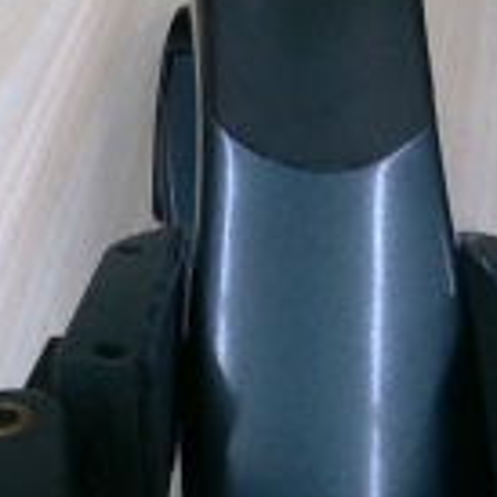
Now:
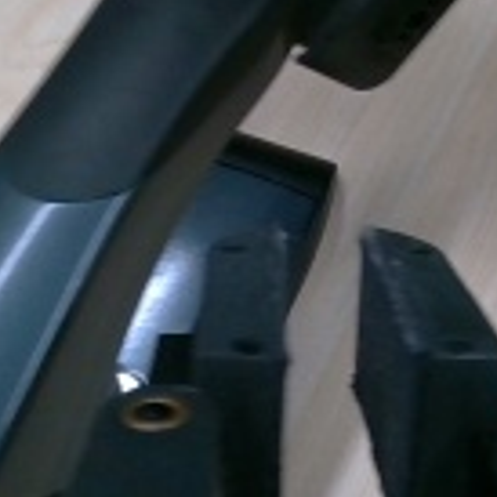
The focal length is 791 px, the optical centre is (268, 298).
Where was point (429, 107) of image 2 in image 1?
out of view
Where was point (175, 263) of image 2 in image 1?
hidden
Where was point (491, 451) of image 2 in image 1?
on the gripper
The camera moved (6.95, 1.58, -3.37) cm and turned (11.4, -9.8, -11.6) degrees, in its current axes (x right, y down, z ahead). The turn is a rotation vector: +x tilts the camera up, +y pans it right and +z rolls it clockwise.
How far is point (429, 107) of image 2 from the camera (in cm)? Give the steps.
Same point in image 1: out of view, so can't triangulate
Depth by eye ≈ 26.9 cm
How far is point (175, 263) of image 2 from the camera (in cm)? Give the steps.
Same point in image 1: hidden, so can't triangulate
Depth by eye ≈ 21.0 cm
